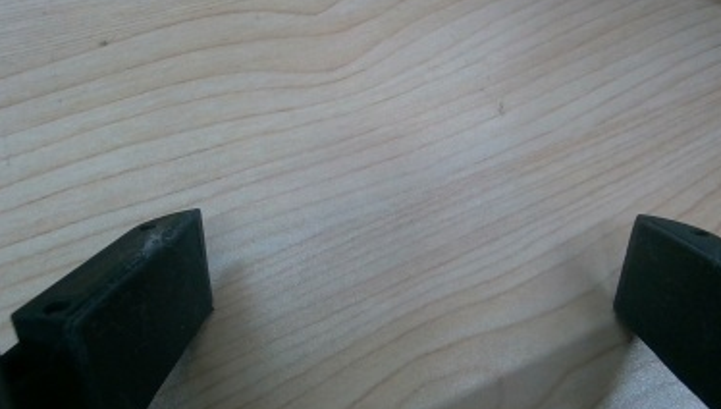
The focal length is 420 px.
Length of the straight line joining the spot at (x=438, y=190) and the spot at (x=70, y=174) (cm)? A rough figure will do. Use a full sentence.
The distance of the spot at (x=438, y=190) from the spot at (x=70, y=174) is about 10 centimetres.
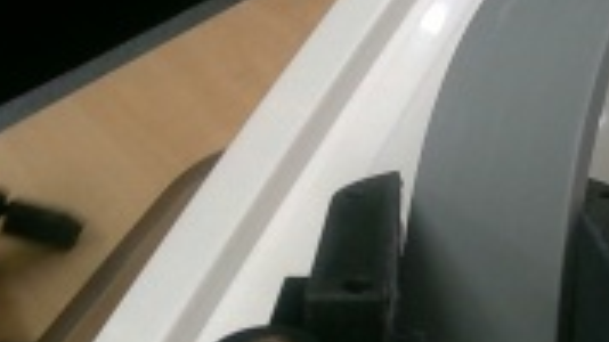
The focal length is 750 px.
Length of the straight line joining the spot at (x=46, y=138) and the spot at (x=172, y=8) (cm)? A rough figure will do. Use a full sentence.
The distance of the spot at (x=46, y=138) from the spot at (x=172, y=8) is about 25 centimetres.
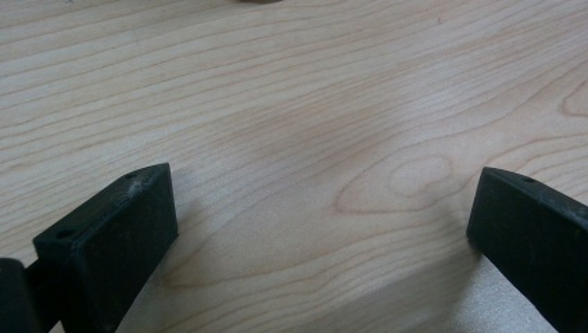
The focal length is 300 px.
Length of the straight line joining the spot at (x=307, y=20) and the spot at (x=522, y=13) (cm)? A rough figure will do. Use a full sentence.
The distance of the spot at (x=307, y=20) from the spot at (x=522, y=13) is about 10 centimetres.
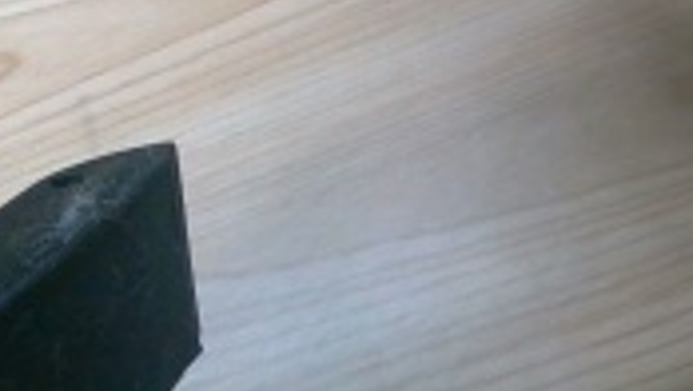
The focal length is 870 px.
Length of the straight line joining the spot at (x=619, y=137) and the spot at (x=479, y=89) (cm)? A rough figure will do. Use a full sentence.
The distance of the spot at (x=619, y=137) from the spot at (x=479, y=89) is about 3 centimetres.
